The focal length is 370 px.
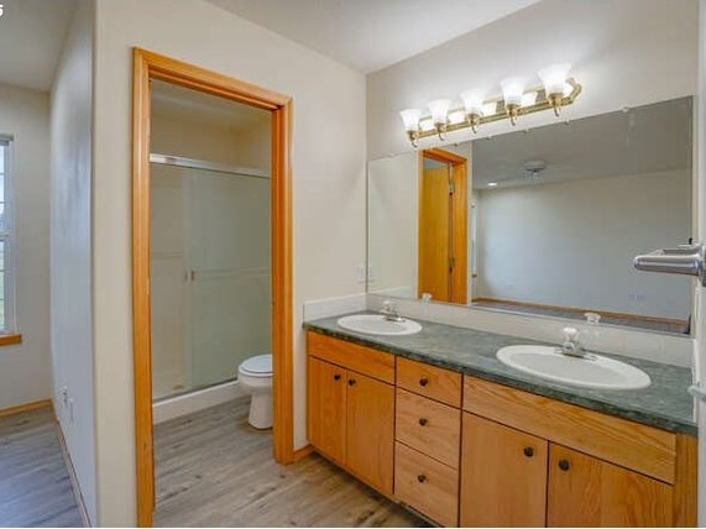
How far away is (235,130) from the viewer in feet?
12.3

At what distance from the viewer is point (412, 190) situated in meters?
2.39

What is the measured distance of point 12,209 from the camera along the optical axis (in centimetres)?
271

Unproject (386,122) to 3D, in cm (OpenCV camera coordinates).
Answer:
(22, -95, 245)

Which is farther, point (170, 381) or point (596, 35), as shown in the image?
point (170, 381)

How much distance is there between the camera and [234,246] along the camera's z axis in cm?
339

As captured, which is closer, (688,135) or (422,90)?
(688,135)

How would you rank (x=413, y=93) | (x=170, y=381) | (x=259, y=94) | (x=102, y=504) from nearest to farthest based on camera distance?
(x=102, y=504) < (x=259, y=94) < (x=413, y=93) < (x=170, y=381)

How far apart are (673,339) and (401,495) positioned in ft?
4.36

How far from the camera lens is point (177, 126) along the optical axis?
343cm

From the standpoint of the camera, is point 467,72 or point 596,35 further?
point 467,72

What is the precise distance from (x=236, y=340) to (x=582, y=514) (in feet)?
9.32

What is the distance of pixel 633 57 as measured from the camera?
5.09 ft

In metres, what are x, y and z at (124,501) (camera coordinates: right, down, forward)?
(-0.97, 1.00, 1.51)

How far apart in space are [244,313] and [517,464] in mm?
2671

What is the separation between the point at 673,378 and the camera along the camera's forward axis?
1340 mm

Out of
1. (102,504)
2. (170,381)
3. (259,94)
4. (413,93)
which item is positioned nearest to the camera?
(102,504)

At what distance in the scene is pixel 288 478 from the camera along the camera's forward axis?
6.59 feet

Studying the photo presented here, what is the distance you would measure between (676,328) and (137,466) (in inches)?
90.0

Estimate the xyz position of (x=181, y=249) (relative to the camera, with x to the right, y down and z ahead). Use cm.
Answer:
(-157, -14, 328)

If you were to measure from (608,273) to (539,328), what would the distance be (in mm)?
385

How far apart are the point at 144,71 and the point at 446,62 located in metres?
1.59

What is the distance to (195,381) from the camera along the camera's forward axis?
10.0 ft
